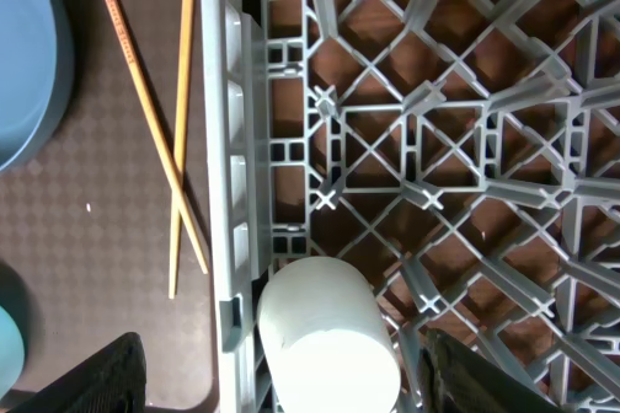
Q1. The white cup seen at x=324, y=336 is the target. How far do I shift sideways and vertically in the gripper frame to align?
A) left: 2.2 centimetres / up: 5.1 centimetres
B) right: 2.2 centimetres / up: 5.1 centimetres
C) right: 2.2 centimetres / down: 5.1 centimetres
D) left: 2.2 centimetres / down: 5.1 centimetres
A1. C)

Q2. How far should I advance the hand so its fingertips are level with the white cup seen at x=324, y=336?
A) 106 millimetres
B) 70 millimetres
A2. B)

